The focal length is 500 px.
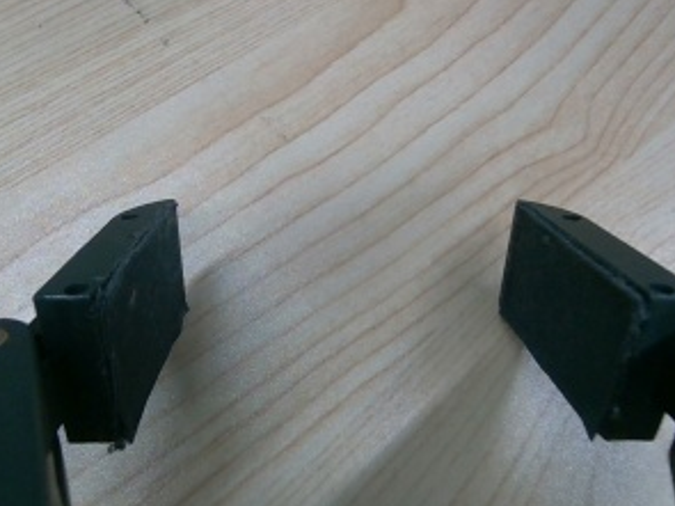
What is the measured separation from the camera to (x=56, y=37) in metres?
0.131

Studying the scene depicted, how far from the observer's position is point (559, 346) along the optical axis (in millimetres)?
78

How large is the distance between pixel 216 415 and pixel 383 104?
0.085 metres

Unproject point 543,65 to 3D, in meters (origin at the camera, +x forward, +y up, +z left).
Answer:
(0.137, 0.051, -0.056)

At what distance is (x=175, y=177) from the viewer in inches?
4.52

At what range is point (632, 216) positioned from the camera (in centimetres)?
11.8

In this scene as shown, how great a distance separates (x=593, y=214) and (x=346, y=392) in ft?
0.233

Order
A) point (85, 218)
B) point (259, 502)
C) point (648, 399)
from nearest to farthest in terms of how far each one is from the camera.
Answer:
point (648, 399), point (259, 502), point (85, 218)

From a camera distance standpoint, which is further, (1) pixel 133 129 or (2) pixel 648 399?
(1) pixel 133 129

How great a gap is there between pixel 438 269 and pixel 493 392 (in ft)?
0.090

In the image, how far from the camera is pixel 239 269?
10.6 centimetres

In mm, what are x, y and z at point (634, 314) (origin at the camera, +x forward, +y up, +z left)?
(62, -8, -36)

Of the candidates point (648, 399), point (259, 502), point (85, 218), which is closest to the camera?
point (648, 399)

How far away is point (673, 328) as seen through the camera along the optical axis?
0.062 m

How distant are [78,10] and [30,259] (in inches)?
3.09

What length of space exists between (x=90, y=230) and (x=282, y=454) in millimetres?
64

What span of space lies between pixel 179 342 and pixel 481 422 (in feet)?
0.201

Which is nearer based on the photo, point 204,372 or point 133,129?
point 204,372

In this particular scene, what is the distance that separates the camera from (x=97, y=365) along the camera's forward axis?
6.4 centimetres

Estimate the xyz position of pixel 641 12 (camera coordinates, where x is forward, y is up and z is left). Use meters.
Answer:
(0.148, 0.070, -0.089)

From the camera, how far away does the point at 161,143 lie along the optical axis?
0.390ft

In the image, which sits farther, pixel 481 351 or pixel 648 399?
pixel 481 351

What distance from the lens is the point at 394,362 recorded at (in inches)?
3.93
